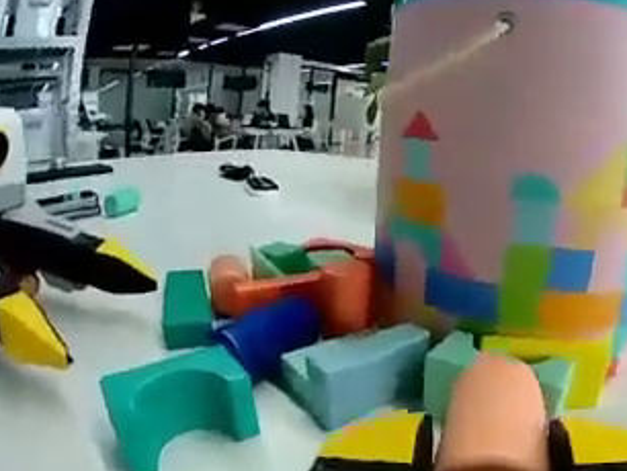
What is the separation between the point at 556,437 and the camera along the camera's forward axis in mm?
85

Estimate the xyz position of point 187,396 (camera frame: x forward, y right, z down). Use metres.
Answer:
(0.163, -0.056, 0.063)

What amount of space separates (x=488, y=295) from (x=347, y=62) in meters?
5.77

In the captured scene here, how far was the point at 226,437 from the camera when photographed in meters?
0.17

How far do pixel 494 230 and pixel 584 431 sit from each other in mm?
107

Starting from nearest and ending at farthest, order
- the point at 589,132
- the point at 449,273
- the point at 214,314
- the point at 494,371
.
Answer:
the point at 494,371 < the point at 589,132 < the point at 449,273 < the point at 214,314

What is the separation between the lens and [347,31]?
543.7 cm

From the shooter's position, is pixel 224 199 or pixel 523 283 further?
pixel 224 199

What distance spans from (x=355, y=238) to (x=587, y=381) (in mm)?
319

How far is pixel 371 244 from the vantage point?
0.43 meters

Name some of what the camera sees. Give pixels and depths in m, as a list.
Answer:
- orange cylinder [490,447]: 0.082 m

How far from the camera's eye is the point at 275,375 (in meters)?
0.21

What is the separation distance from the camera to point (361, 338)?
0.18m

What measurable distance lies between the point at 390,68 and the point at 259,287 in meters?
0.14

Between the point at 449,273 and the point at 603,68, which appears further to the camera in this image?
the point at 449,273

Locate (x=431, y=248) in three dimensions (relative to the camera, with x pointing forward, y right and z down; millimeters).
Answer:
(200, 56, 6)

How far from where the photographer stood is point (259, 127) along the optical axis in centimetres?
602.0

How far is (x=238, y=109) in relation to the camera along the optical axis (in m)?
6.10
